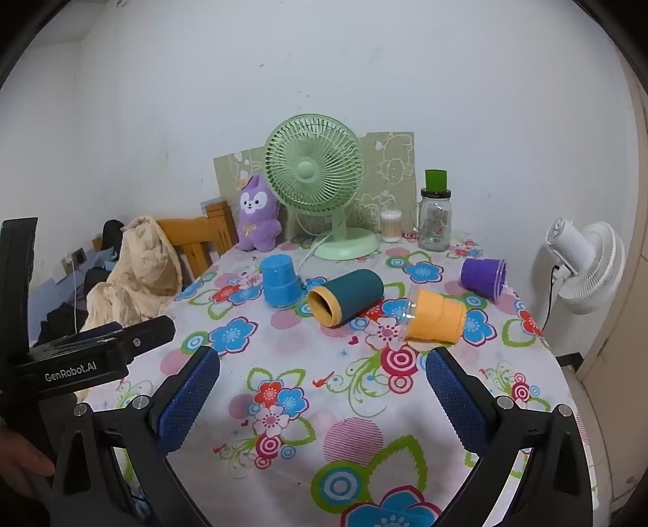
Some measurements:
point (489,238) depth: 627 mm.
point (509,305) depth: 337 mm.
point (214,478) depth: 174 mm.
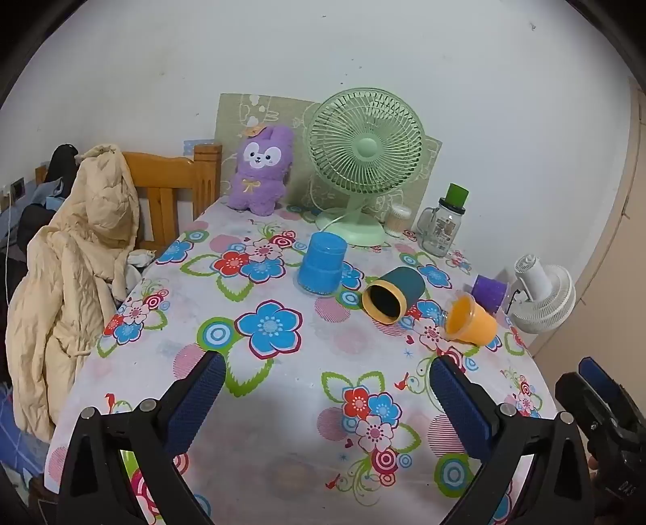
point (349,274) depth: 440 mm.
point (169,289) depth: 310 mm.
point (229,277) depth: 363 mm.
